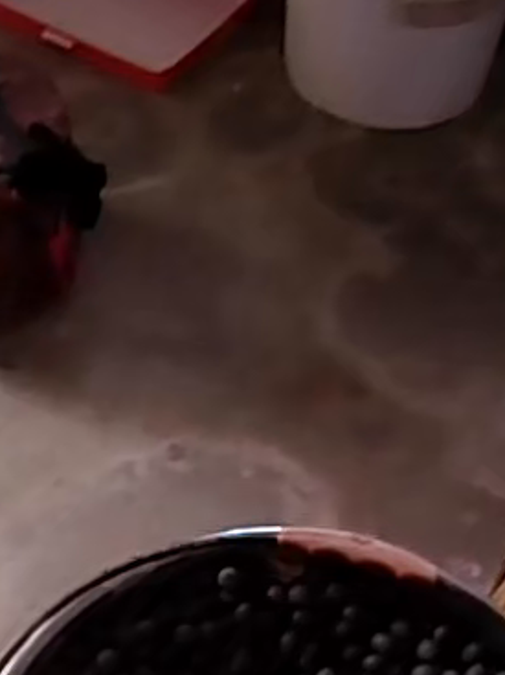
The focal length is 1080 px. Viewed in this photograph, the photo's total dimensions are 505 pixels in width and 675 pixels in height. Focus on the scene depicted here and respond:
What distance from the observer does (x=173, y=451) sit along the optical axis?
3.412ft

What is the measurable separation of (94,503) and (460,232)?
0.522 meters

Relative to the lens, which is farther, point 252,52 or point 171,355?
point 252,52

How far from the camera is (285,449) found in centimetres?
105.7

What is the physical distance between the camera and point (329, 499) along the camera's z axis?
101.6 centimetres

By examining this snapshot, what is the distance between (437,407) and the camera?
1107 millimetres

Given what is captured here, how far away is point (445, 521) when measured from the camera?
3.265 ft

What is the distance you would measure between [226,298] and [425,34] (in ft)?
1.247

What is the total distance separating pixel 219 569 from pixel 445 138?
856mm

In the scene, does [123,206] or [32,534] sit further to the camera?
[123,206]

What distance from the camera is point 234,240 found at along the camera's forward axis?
1.239m

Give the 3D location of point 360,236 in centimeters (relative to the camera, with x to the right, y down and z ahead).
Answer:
(12.2, -11.2, 123.9)

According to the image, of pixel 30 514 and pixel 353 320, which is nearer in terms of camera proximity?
pixel 30 514

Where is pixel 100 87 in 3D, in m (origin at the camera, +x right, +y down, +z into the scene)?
(-0.184, -0.299, 1.333)

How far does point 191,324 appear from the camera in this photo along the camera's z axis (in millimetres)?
1156

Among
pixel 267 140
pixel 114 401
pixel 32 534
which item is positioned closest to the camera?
pixel 32 534

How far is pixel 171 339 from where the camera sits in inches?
44.79

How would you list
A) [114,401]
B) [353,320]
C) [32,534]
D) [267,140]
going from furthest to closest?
[267,140] > [353,320] > [114,401] > [32,534]

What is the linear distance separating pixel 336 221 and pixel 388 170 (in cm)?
10.5

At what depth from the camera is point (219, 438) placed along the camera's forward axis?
105.9 centimetres

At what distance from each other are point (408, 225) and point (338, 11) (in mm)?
261

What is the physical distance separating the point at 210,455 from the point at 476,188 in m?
0.477

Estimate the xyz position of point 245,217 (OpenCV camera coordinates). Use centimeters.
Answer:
(-0.9, -13.5, 125.9)
